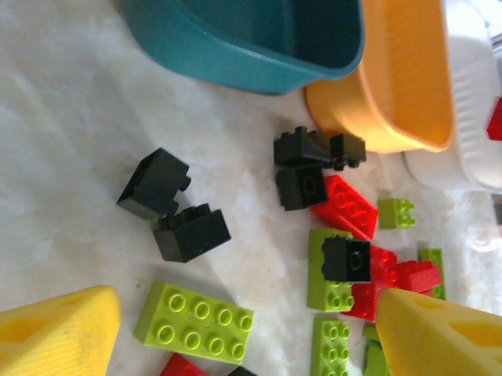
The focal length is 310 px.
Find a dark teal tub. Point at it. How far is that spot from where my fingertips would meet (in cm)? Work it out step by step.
Where the fingertips would meet: at (248, 303), depth ≈ 9.4 cm
Dark teal tub: at (319, 31), depth ≈ 24.2 cm
Ahead = object depth − fingertip depth = 24.2 − 9.4 = 14.8 cm
Right of the fingertips ≈ 5.7 cm
Down from the fingertips ≈ -16.0 cm
Total distance = √(ahead² + right² + down²) = √(14.8² + 5.7² + (-16.0)²) = 22.5 cm
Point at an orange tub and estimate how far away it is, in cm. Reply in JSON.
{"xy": [394, 103], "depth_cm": 35.4}
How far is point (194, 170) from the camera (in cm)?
20.5
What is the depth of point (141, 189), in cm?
15.1
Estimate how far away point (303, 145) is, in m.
0.224
